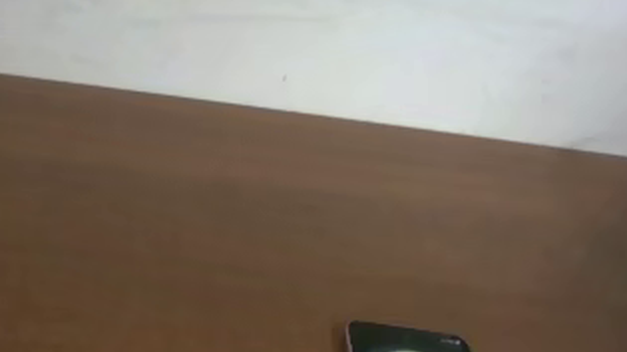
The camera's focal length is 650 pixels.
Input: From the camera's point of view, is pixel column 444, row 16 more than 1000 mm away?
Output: Nope
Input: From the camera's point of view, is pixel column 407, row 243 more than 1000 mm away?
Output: Nope
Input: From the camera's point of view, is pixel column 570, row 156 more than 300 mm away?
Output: Yep
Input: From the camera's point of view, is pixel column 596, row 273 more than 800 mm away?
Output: Nope
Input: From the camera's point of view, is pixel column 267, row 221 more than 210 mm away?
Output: Yep
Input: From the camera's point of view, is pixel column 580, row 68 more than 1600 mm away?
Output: Nope
